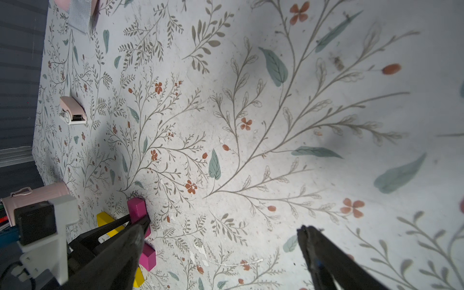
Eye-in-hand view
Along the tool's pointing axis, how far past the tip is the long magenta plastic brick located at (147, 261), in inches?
4 in
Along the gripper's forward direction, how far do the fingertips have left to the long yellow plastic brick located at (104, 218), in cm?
19 cm
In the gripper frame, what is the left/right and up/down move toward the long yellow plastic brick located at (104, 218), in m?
0.27 m left / 0.21 m down
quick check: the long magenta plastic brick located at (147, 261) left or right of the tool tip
Left
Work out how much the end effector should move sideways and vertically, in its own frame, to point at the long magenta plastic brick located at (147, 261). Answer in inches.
5 in left / 8 in down
